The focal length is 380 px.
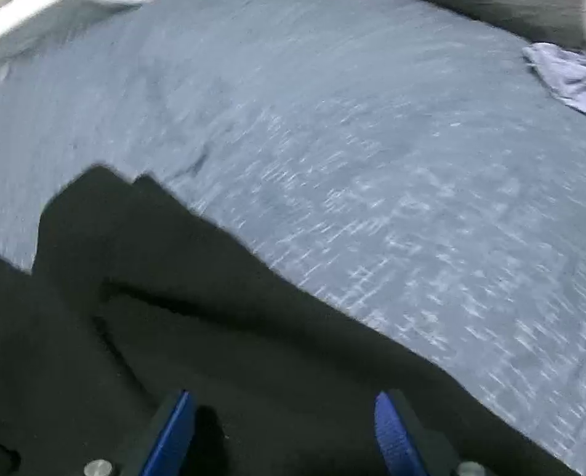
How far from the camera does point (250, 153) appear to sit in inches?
10.65

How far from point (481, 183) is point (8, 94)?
0.673m

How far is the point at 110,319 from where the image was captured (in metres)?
0.151

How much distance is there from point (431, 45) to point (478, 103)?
0.134 m

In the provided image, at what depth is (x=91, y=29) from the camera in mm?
599

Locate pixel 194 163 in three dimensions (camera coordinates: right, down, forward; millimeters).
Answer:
(-71, -56, 271)

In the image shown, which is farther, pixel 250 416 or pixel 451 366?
pixel 451 366

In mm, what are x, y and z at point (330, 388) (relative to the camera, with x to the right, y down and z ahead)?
(13, 53, 126)

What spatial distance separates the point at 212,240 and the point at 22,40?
74.9cm

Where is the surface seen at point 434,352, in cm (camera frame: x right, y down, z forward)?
(6.7, 5.2, 16.4)

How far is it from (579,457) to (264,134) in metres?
0.290

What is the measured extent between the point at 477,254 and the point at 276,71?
0.884ft

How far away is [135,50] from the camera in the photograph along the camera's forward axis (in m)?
0.464

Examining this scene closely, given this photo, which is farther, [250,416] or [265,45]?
[265,45]

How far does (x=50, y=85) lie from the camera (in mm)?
445

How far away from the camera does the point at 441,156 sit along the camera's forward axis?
0.253m

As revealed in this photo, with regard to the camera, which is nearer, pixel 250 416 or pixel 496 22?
pixel 250 416

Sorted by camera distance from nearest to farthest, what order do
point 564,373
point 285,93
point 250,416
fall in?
point 250,416 → point 564,373 → point 285,93

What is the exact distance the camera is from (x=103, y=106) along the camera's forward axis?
36.6 centimetres

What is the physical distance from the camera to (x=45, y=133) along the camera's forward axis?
350 mm

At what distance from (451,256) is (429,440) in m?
0.141

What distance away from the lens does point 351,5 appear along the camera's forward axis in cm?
48.7

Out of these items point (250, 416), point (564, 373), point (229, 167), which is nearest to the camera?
point (250, 416)
